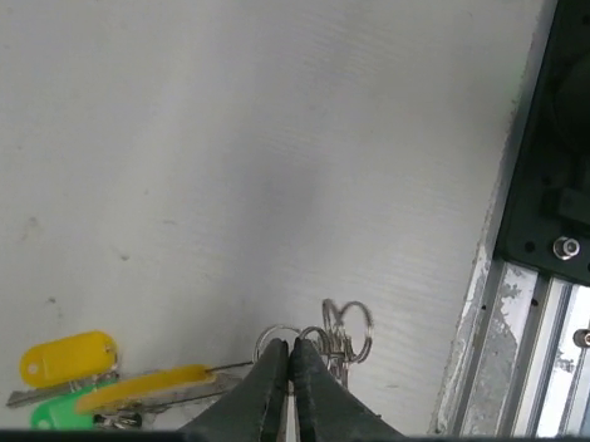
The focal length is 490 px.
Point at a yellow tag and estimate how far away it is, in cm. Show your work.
Location: (82, 355)
Edge pixels: (20, 372), (116, 347)
Size in the image = √((116 - 20)² + (372 - 347)²) = 99 px
True size ≈ 5.0 cm
Depth = focal length · true size / size in the image = 490 · 5.0 / 99 = 24.7 cm
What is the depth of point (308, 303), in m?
0.266
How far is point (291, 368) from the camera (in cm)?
11.8
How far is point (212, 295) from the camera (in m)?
0.261
